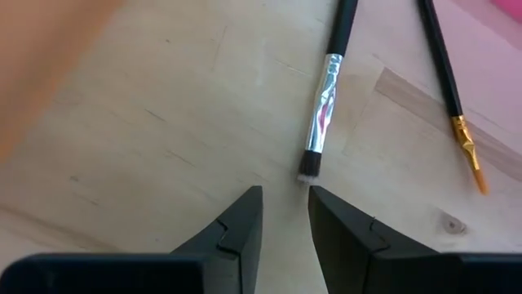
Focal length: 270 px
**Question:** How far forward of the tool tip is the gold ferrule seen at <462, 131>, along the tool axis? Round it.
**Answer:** 2 cm

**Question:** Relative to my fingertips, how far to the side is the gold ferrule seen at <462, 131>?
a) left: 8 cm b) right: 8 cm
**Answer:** b) right: 8 cm

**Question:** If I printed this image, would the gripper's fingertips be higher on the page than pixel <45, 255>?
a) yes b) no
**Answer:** a) yes

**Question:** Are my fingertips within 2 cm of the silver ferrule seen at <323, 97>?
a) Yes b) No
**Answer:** b) No

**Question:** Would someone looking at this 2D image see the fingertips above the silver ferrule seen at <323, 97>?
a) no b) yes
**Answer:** a) no

